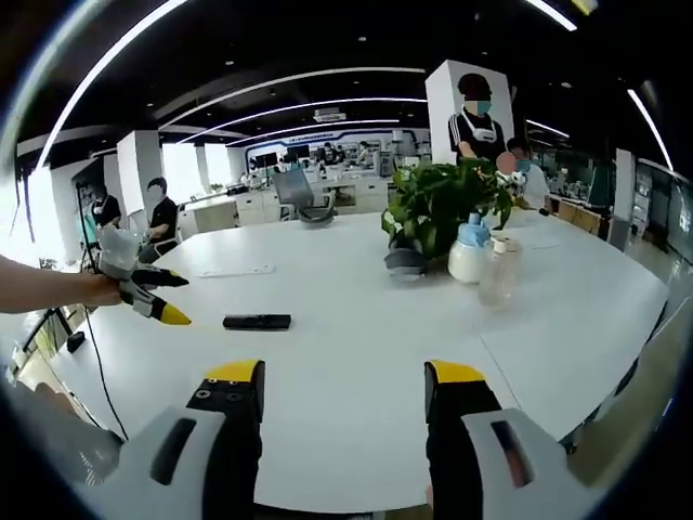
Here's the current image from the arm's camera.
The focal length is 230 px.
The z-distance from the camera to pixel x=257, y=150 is 508 centimetres.
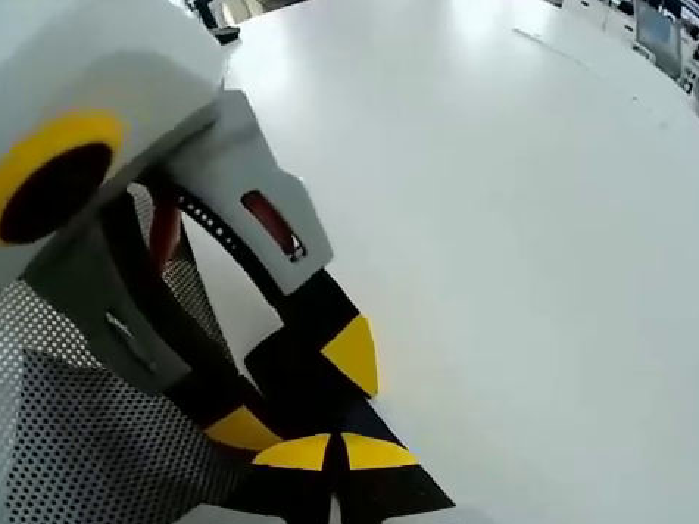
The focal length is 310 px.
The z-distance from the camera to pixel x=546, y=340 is 14 centimetres.
